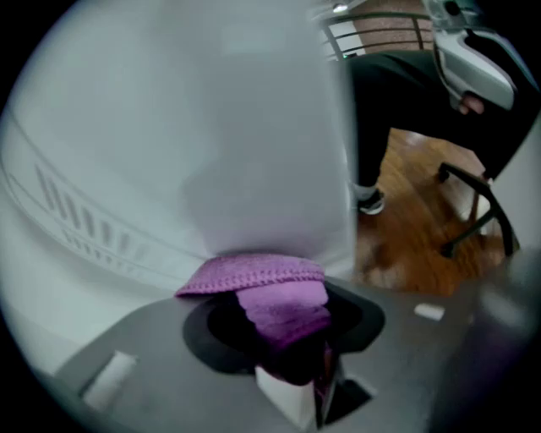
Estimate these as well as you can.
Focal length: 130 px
(1) I'd like the distance from the camera to the cloth at [275, 296].
a. 0.07 m
b. 0.04 m
Solution: a.
(2) How far into the scene is the point at [358, 298], counting from the camera?
a. 0.03 m
b. 0.06 m
Solution: b.
(3) What's the depth of the point at [359, 298] in this frame?
a. 0.12 m
b. 0.03 m
c. 0.06 m
d. 0.26 m
Solution: c.
